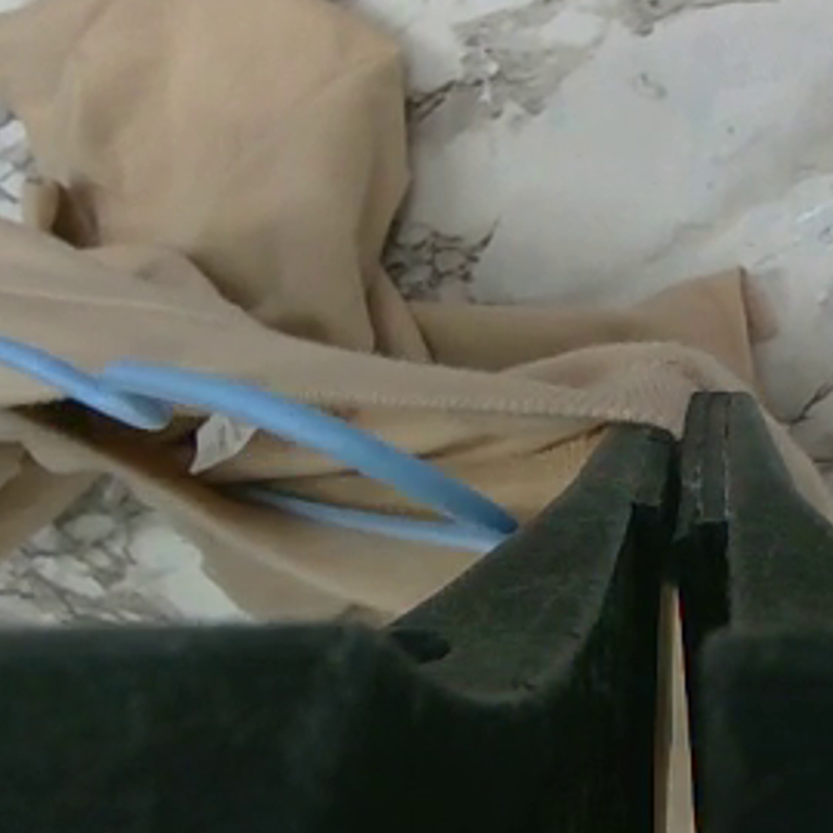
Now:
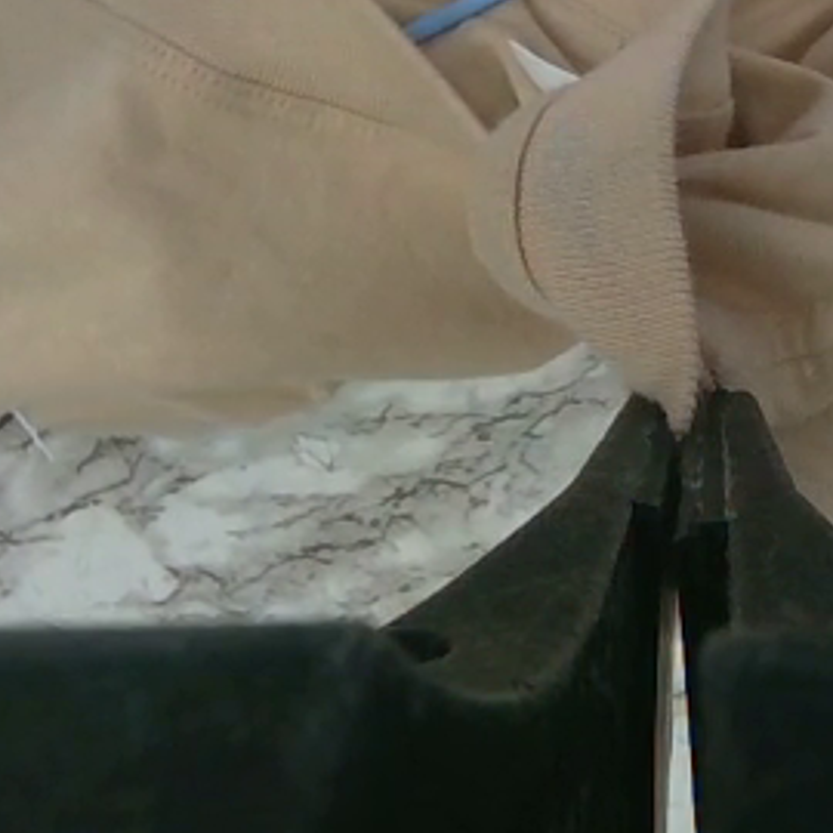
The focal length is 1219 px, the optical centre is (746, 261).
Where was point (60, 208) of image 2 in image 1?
hidden
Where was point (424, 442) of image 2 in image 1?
out of view
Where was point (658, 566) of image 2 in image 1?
on the gripper
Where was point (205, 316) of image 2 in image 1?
out of view
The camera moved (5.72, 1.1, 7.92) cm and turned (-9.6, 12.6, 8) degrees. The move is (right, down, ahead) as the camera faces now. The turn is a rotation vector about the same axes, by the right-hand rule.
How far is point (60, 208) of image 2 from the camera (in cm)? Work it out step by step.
In image 1: hidden, so can't triangulate
Depth by eye ≈ 19.8 cm
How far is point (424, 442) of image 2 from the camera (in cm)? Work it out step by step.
In image 1: out of view, so can't triangulate
Depth by eye ≈ 28.5 cm
